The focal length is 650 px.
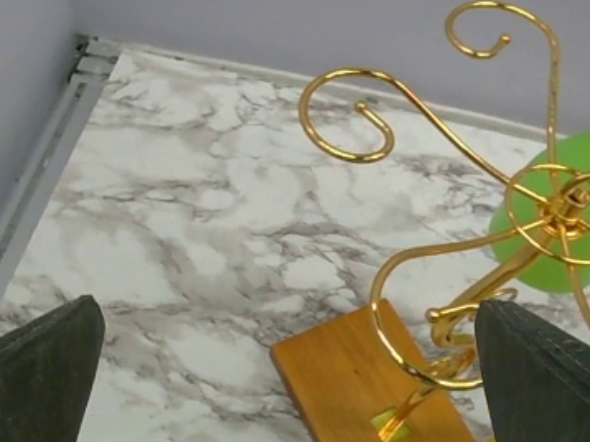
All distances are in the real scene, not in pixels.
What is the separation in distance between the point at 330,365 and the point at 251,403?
0.244ft

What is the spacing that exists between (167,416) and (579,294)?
0.372 meters

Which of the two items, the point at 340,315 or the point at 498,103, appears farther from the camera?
the point at 498,103

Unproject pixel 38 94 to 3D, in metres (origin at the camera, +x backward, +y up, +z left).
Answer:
(-0.720, 0.138, 0.281)

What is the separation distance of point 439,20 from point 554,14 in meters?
0.120

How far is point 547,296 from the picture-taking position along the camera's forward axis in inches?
25.56

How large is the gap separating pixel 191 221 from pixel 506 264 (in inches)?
15.05

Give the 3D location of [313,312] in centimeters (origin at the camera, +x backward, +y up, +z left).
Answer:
(-60.3, -8.6, -1.8)

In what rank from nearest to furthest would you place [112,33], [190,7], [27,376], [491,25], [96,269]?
[27,376]
[96,269]
[491,25]
[190,7]
[112,33]

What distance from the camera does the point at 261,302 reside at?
0.603 metres

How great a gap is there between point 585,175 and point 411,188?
17.21 inches

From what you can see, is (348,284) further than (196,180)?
No

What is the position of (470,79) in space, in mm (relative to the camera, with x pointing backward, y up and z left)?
(-761, 167, -209)

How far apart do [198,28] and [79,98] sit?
6.22 inches

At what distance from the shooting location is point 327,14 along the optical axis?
72.0cm

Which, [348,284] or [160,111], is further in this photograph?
[160,111]

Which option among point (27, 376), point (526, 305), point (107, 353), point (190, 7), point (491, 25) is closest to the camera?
point (27, 376)

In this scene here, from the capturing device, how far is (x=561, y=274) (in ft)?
1.369

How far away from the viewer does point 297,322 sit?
59.5 cm

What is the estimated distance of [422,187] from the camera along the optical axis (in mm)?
709

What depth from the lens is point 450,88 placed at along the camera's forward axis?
775 millimetres

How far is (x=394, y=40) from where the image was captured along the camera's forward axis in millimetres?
733

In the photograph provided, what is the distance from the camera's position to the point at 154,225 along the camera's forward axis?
63.6 centimetres
